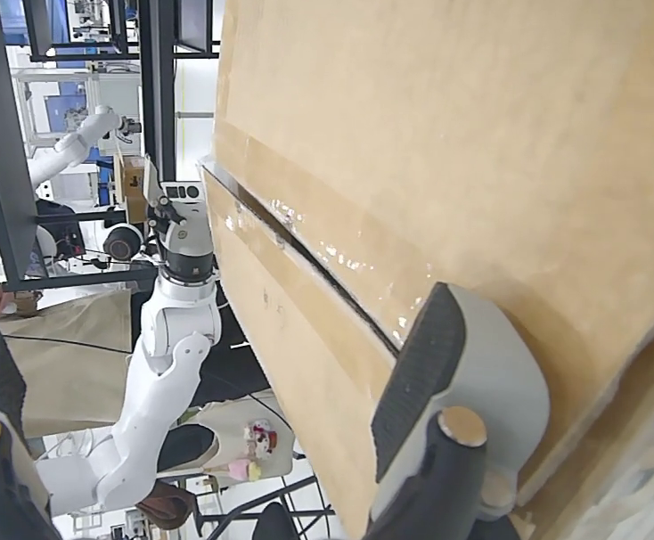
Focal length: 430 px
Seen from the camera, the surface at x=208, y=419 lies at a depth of 123.6 centimetres.
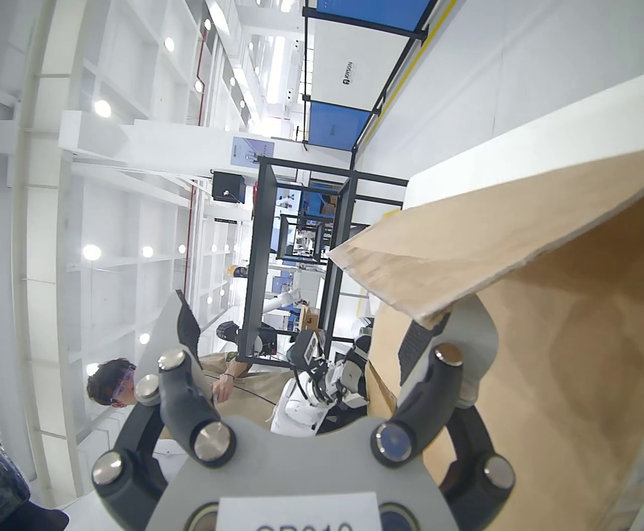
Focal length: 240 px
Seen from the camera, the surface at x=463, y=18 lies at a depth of 155.9 centimetres.
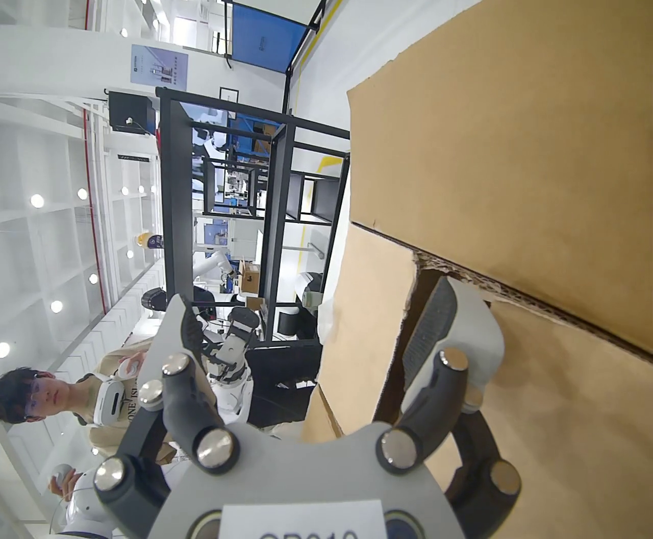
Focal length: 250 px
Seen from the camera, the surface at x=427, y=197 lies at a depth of 14.6 centimetres.
